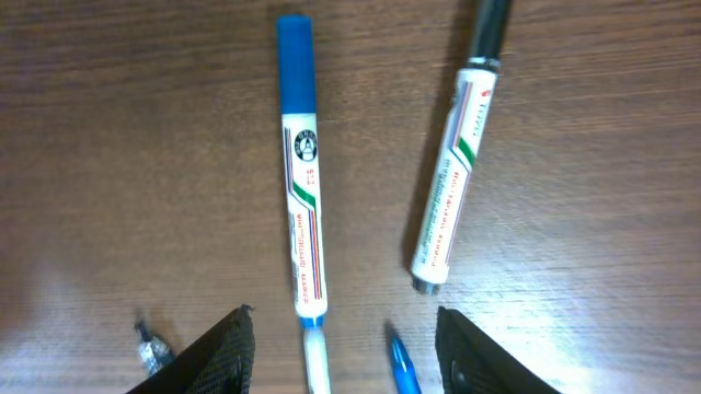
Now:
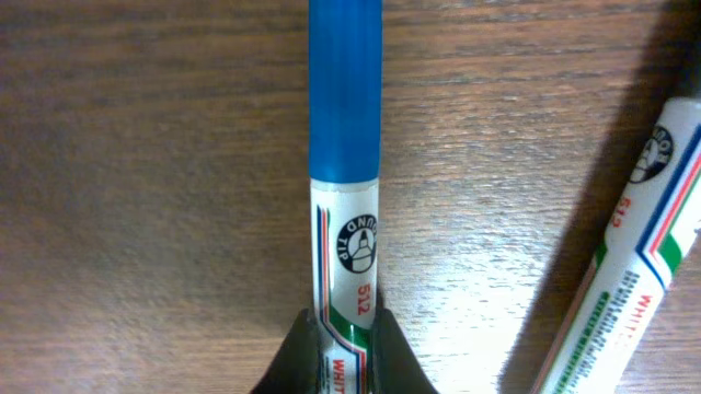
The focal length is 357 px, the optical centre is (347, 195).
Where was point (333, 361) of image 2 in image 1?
[296, 216]
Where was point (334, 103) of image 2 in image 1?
[288, 77]
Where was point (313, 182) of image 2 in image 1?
[283, 115]
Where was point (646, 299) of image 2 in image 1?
[457, 174]
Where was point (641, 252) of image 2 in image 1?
[450, 148]
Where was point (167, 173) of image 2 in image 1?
[209, 122]
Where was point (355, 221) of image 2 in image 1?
[302, 133]
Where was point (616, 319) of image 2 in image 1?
[443, 185]
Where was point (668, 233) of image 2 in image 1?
[459, 136]
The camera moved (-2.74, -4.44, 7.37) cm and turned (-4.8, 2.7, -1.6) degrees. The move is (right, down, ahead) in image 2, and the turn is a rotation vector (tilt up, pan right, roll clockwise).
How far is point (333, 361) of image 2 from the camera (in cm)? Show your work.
Same point in image 1: (296, 216)
Lens distortion: small
Corrected for the turn = (296, 216) rotated by (4.8, -2.7, 1.6) degrees = (279, 184)
Shift in y = 184 - 361 = -177 px
Pixels from centre = 184 - 195 = -11 px
Depth = (focal length * move down - pixels from centre * move ahead) / shift = (357 * (-4.44) - (-11) * 7.37) / (-177) = (-1585.08 - (-81.07)) / (-177) = -1504.01 / (-177) = 8.5 cm
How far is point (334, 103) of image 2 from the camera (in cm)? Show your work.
Same point in image 1: (288, 77)
Lens distortion: small
Corrected for the turn = (288, 77) rotated by (4.8, -2.7, 1.6) degrees = (272, 40)
Shift in y = 40 - 103 = -63 px
Pixels from centre = 40 - 195 = -155 px
Depth = (focal length * move down - pixels from centre * move ahead) / shift = (357 * (-4.44) - (-155) * 7.37) / (-63) = (-1585.08 - (-1142.35)) / (-63) = -442.73 / (-63) = 7.0 cm
